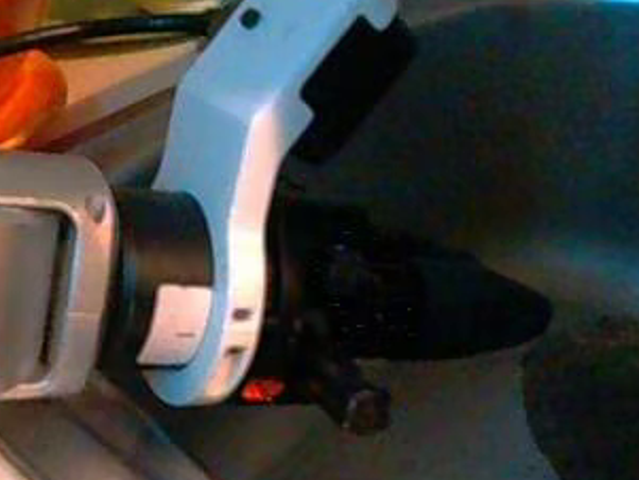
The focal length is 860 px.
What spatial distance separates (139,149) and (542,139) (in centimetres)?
22.7

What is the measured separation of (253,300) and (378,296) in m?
0.040

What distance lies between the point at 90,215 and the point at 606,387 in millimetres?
123

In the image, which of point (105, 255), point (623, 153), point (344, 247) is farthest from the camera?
point (623, 153)

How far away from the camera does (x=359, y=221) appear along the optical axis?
23.2 cm

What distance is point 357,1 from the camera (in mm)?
189

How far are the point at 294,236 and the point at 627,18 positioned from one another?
28.8 cm

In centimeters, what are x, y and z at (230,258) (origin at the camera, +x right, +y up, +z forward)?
(-2.1, -0.4, 19.4)

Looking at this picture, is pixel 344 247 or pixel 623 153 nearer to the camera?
pixel 344 247

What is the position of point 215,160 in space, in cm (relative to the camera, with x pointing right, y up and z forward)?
(-2.5, 1.9, 20.1)

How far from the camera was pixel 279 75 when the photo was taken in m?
0.191

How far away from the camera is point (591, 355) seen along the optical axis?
9.2 cm

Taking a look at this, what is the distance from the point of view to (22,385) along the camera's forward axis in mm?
183

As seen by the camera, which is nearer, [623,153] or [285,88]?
[285,88]

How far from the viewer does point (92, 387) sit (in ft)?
0.733

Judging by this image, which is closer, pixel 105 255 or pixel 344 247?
pixel 105 255

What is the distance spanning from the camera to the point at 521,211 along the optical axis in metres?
0.486

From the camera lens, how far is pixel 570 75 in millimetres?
449

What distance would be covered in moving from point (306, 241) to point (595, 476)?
0.414ft

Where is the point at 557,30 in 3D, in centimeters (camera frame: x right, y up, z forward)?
(11.6, 10.3, 44.2)

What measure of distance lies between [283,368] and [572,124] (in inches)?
11.85

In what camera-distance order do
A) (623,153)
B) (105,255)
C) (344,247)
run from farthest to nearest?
1. (623,153)
2. (344,247)
3. (105,255)

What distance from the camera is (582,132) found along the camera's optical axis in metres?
0.459
